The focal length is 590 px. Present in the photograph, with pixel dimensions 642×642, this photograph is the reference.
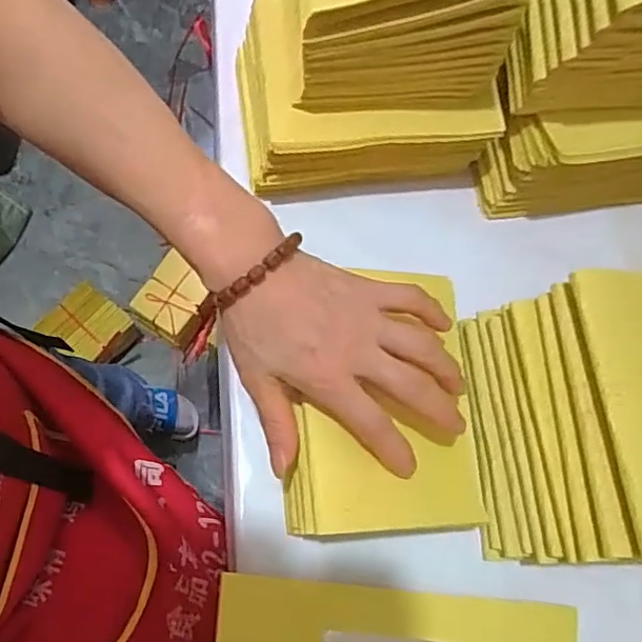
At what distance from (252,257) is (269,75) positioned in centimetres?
18.5

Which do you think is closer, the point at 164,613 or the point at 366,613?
the point at 366,613

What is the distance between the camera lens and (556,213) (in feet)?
1.716

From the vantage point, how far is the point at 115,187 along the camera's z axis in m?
0.307

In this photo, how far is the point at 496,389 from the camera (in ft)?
1.414

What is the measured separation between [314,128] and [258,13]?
0.344 feet

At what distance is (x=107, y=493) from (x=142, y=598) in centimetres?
9.1

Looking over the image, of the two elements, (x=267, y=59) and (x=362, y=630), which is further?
(x=267, y=59)

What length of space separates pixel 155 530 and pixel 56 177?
1.221m

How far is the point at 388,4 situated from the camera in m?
0.357

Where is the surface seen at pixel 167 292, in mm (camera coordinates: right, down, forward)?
(-330, -58, 1217)

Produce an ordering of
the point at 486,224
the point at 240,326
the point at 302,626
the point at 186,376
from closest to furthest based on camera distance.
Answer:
the point at 240,326, the point at 302,626, the point at 486,224, the point at 186,376

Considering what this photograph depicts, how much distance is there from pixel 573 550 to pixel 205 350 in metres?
1.046

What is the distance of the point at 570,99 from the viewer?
0.444 metres

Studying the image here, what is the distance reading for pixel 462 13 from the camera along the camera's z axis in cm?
37.0

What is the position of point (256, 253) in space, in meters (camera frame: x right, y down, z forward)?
(-0.036, -0.033, 0.306)

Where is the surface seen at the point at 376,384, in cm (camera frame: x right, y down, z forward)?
(2.5, 3.6, 32.8)

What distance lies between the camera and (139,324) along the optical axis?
4.199 ft

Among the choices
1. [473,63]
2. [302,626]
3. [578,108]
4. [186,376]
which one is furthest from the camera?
[186,376]

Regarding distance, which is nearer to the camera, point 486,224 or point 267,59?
point 267,59

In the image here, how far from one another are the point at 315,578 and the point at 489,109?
1.106 ft

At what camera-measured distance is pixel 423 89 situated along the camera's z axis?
0.432 metres

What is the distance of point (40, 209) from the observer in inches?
52.98
